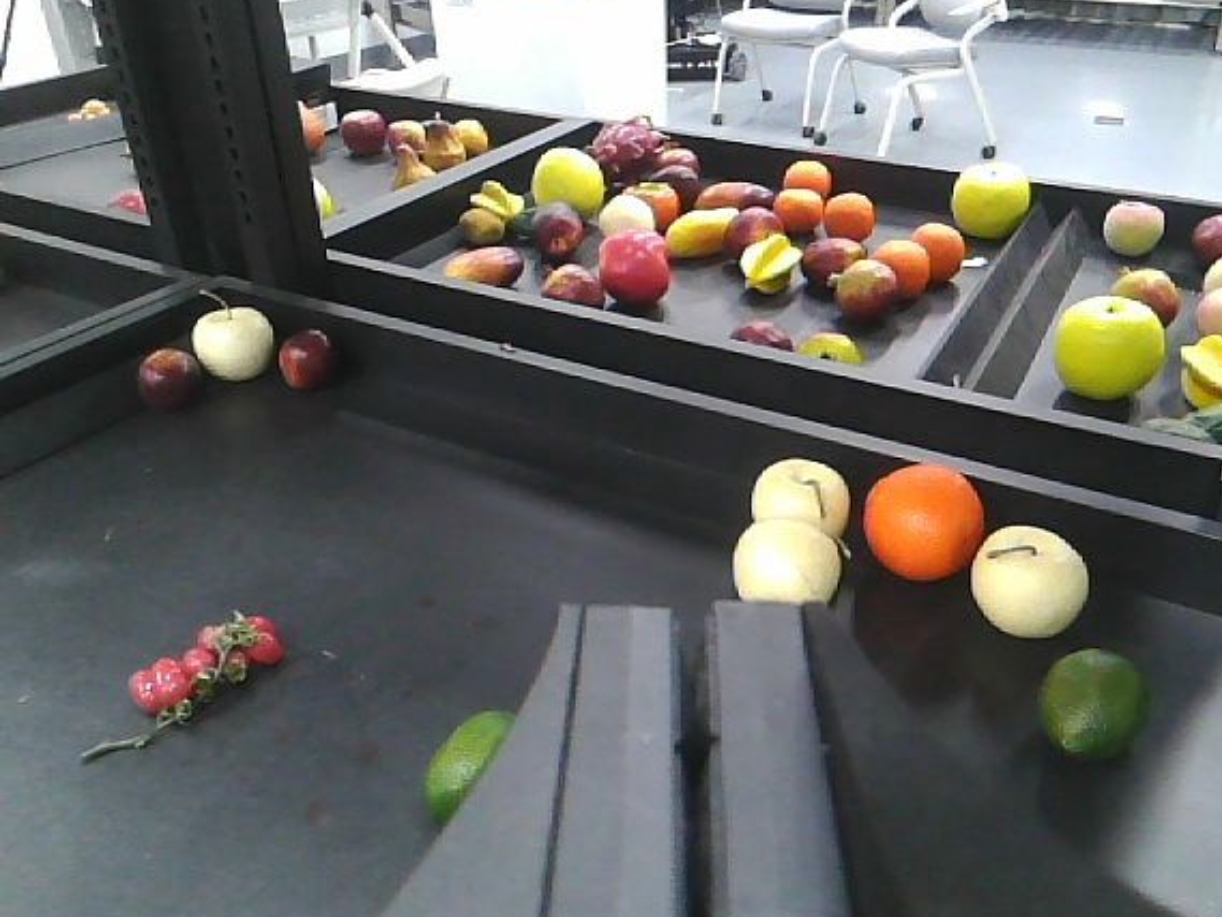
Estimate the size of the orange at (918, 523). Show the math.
Physical span ≈ 9.1 cm
Opposite edges: (867, 541), (979, 503)
Apparent span = sqrt((979 - 867)^2 + (541 - 503)^2) = 118 px
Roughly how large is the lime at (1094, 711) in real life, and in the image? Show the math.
Physical span ≈ 6.9 cm
Opposite edges: (1094, 649), (1094, 759)
Apparent span = 759 - 649 = 110 px
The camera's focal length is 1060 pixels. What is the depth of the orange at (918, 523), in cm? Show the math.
Depth = focal length * physical span / apparent span = 1060 * 9.1 / 118 = 81.7 cm
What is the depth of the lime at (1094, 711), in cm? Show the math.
Depth = focal length * physical span / apparent span = 1060 * 6.9 / 110 = 66.5 cm
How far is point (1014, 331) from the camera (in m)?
1.178
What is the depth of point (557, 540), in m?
0.908
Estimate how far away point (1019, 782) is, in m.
0.681
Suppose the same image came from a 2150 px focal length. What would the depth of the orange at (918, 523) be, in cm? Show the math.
Depth = focal length * physical span / apparent span = 2150 * 9.1 / 118 = 165.8 cm
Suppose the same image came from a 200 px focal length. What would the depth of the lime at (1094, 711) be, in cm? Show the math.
Depth = focal length * physical span / apparent span = 200 * 6.9 / 110 = 12.5 cm
